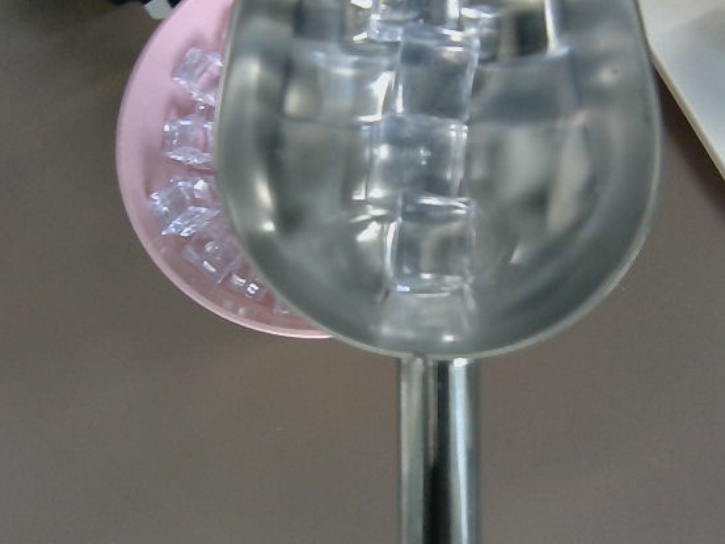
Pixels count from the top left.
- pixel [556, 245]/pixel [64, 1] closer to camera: pixel [556, 245]
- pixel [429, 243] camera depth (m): 0.130
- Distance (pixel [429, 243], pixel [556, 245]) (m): 0.027
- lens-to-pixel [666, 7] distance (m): 0.374
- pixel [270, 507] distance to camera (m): 0.346
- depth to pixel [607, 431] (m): 0.334
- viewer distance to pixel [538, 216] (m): 0.131
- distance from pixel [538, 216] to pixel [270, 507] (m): 0.274
